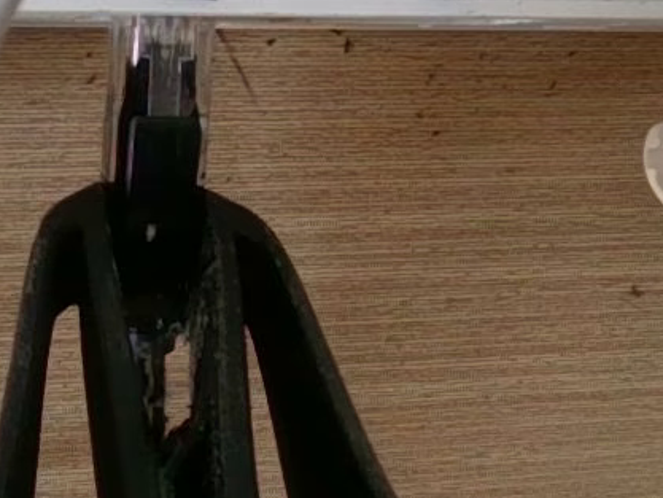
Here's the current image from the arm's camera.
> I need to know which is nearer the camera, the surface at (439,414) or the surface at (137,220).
That would be the surface at (137,220).
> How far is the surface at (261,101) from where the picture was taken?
About 15.5 cm from the camera.
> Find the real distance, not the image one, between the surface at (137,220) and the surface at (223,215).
~1.0 cm
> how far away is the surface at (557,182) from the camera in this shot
The camera is 17.7 cm from the surface at (557,182).
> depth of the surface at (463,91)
It's roughly 16.7 cm from the lens.
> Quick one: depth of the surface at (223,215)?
I'd estimate 11.9 cm.
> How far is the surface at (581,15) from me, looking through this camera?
About 13.2 cm.
